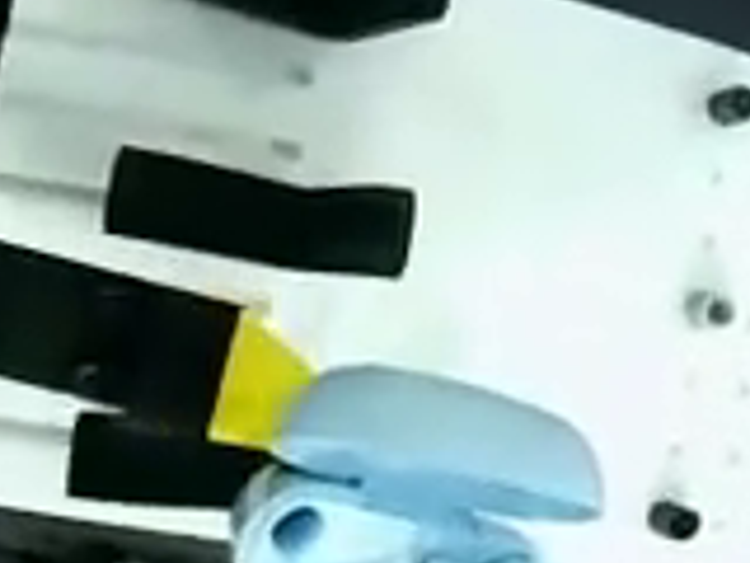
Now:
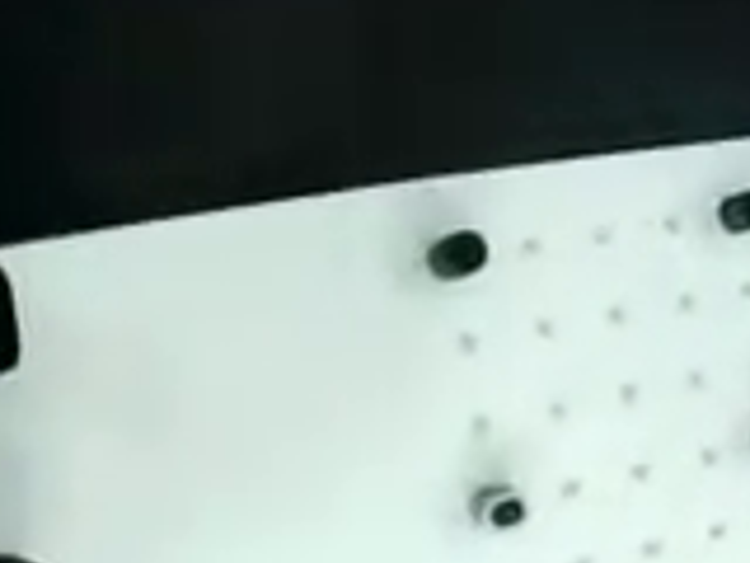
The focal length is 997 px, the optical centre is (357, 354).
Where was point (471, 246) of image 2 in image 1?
[746, 102]
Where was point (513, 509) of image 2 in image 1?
[717, 314]
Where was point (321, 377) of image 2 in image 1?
[610, 155]
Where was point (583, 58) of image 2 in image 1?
out of view
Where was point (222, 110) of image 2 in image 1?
out of view
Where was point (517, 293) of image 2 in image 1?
out of view
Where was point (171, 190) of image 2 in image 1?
out of view
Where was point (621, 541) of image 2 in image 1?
out of view
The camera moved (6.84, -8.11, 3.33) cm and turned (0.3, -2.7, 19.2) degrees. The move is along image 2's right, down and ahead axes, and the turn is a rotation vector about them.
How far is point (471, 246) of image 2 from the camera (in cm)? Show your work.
Same point in image 1: (746, 102)
Lens distortion: too large to triangulate
Estimated depth: about 22.6 cm
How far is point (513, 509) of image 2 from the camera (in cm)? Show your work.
Same point in image 1: (717, 314)
Lens distortion: too large to triangulate
Estimated depth: about 22.8 cm
